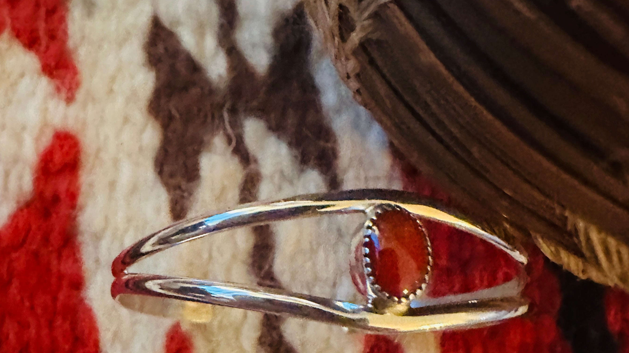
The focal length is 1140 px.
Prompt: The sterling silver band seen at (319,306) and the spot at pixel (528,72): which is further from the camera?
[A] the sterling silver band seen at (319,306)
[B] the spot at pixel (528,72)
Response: A

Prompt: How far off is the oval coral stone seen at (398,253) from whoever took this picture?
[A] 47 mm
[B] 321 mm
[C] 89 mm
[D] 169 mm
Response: D

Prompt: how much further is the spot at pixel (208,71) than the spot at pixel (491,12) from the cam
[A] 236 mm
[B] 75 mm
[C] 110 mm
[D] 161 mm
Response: B

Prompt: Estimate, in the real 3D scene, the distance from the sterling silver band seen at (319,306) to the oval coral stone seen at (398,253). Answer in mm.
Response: 15 mm

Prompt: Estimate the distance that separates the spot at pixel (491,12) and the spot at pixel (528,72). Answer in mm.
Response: 8 mm

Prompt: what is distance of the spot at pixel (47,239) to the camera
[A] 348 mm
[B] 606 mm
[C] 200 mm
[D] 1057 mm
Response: C

